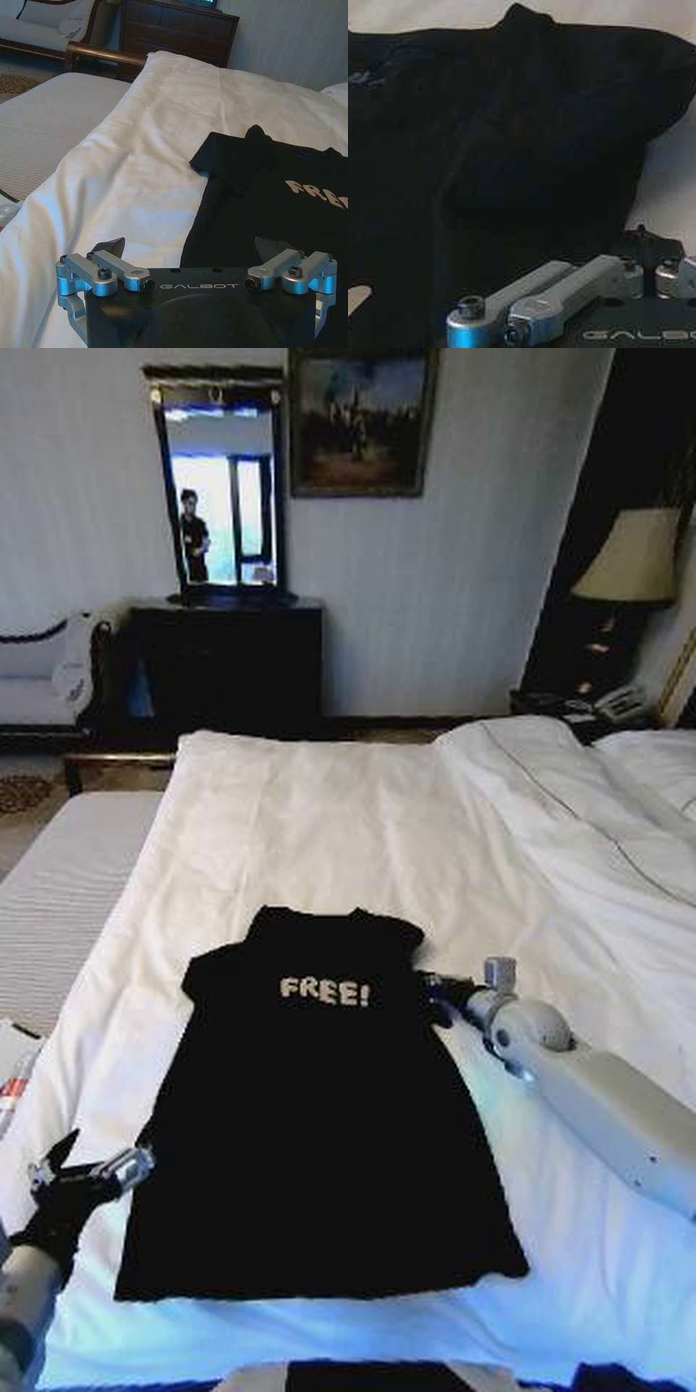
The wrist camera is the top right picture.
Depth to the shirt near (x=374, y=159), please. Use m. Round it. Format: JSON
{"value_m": 0.31}

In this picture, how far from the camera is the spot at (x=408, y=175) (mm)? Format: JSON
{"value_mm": 291}

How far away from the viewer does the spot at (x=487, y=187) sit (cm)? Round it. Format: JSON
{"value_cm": 25}

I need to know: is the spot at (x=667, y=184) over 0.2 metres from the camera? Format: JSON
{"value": true}

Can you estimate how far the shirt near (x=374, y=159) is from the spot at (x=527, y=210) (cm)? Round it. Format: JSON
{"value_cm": 10}

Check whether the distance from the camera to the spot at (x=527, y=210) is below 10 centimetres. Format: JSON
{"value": false}

